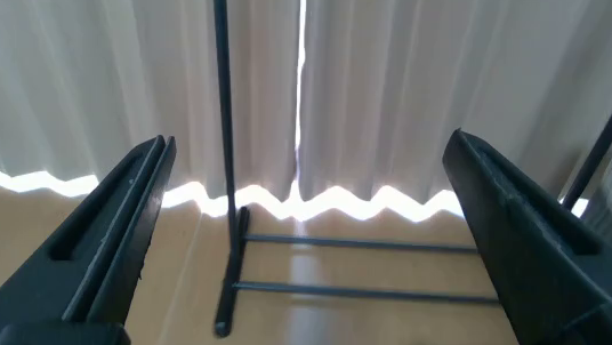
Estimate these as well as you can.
Operator: Estimate how far pixel (512, 14) lies from pixel (409, 306) in the physical scene.
Robot: 70.4 centimeters.
Operator: Estimate how far pixel (79, 151) lies from pixel (38, 237) in the physical scene.
Robot: 26.8 centimeters.
Operator: Estimate how far pixel (177, 15) lies from pixel (129, 144) in the physical scene.
Robot: 44.4 centimeters.
Operator: Does pixel (38, 237) appear closer to the camera than pixel (512, 14) in this picture? Answer yes or no.
Robot: No.
Operator: Is it pixel (86, 163) or pixel (177, 15) that's farther from the camera?
Robot: Pixel (86, 163).
